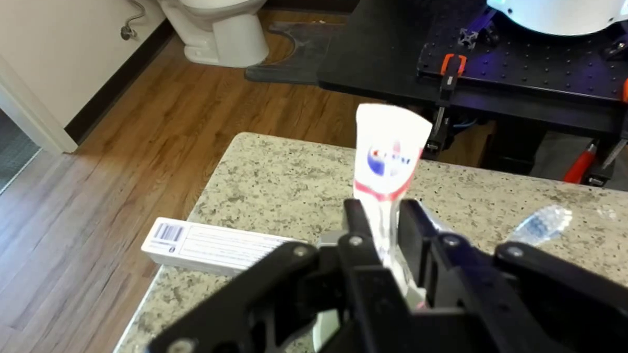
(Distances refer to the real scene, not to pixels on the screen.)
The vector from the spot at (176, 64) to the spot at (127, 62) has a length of 22.9 cm.
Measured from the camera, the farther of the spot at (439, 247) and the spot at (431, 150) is the spot at (431, 150).
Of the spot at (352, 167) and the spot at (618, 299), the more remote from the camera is the spot at (352, 167).
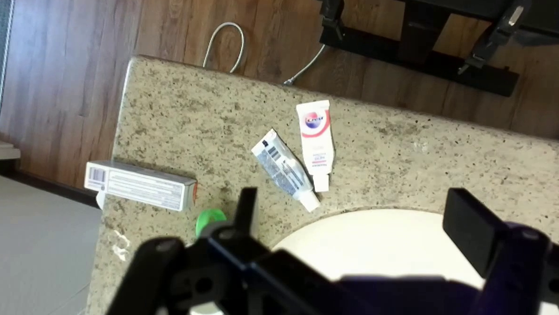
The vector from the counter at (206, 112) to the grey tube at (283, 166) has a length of 11.8 cm.
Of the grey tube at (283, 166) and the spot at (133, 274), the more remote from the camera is the grey tube at (283, 166).
